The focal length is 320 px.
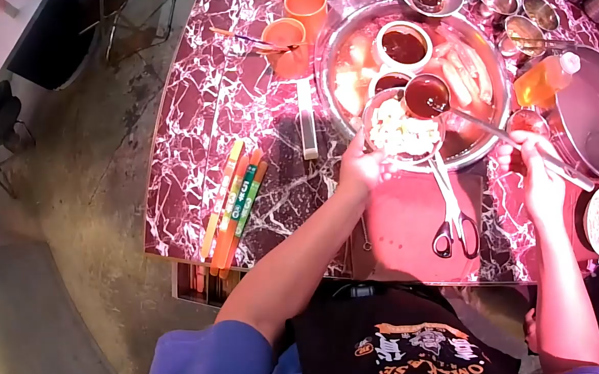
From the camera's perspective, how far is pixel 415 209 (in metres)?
0.597

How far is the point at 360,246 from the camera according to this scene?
23.68 inches

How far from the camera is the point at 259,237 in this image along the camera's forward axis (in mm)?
636

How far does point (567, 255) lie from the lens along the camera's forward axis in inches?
11.26

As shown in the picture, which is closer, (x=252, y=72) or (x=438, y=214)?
(x=438, y=214)

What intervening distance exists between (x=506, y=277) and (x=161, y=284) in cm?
157.5

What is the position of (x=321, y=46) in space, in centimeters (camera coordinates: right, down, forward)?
(3.8, -31.3, 65.0)

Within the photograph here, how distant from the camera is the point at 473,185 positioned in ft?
1.909

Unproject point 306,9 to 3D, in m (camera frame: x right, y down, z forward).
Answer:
(-0.002, -0.355, 0.561)

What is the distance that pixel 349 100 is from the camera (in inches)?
26.52

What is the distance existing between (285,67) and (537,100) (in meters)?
0.575

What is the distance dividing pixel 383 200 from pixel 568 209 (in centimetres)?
48.1

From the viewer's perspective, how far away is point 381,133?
0.550m

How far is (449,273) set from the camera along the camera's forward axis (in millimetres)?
575

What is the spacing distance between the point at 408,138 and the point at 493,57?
0.358m

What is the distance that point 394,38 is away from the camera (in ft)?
2.190

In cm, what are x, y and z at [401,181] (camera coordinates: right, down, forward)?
(20.4, -1.1, 60.6)

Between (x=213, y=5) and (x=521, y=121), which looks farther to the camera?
(x=213, y=5)

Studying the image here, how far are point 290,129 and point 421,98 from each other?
276mm

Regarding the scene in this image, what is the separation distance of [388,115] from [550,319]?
0.440 m
